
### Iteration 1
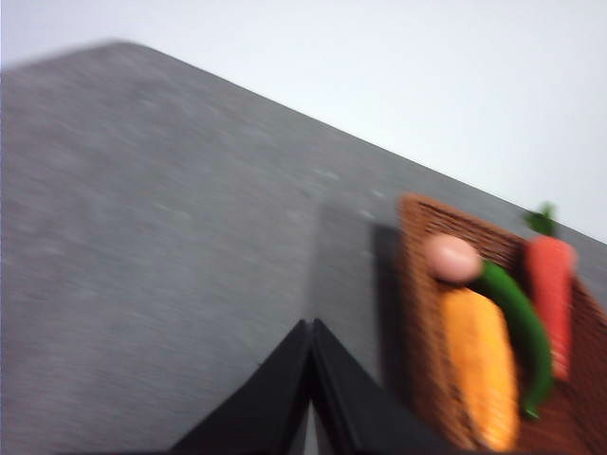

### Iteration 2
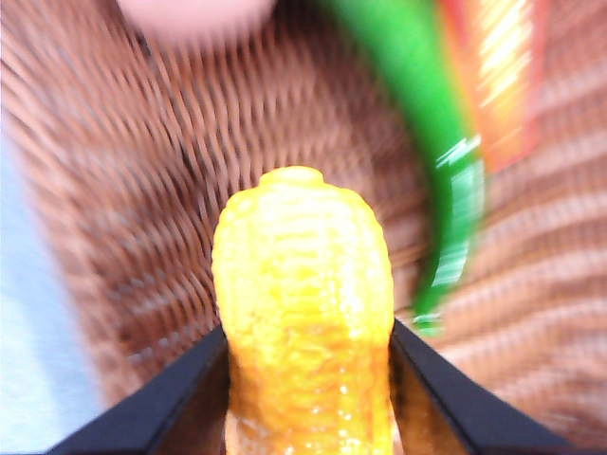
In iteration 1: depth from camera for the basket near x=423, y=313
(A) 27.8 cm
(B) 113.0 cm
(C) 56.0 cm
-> A
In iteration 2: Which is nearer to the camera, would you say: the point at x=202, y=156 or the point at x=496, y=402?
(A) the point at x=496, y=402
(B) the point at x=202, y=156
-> A
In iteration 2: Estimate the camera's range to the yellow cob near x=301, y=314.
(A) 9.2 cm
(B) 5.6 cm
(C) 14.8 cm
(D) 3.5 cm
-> A
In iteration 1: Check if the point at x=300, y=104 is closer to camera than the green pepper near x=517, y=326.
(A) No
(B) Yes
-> A
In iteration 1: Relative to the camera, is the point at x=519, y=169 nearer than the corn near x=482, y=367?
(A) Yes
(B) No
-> B
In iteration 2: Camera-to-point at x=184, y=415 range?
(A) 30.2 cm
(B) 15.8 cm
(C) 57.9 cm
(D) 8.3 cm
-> D
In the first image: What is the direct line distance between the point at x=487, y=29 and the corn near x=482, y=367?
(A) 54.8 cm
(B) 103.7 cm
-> A
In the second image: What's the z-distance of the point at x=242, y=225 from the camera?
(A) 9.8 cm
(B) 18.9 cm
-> A
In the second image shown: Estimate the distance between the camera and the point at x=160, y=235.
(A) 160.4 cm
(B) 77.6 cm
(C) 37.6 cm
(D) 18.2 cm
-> D
